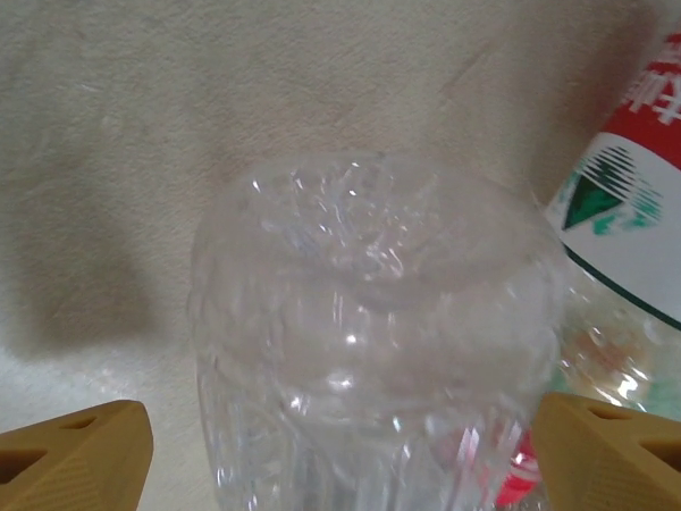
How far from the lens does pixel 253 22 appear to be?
8.1 centimetres

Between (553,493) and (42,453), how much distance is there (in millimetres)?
93

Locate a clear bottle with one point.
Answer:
(361,361)

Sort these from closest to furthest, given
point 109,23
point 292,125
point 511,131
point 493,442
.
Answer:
point 109,23
point 292,125
point 511,131
point 493,442

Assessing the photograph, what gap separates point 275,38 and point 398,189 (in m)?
0.046

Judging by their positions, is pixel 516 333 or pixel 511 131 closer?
pixel 511 131

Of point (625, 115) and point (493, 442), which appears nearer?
point (625, 115)

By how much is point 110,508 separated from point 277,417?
5.2 cm

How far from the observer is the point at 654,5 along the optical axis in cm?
11.9

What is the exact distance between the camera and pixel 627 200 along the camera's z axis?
9.9 cm

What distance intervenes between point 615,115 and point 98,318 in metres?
0.132

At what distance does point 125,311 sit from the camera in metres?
0.098

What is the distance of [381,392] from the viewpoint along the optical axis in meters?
0.135

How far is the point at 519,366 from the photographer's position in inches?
6.05

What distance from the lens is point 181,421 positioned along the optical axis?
4.74 inches

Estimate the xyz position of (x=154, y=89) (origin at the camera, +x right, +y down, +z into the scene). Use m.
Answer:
(-0.034, -0.030, 0.079)

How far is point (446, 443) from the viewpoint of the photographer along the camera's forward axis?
146mm

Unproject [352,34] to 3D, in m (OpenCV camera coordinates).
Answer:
(0.002, -0.045, 0.089)
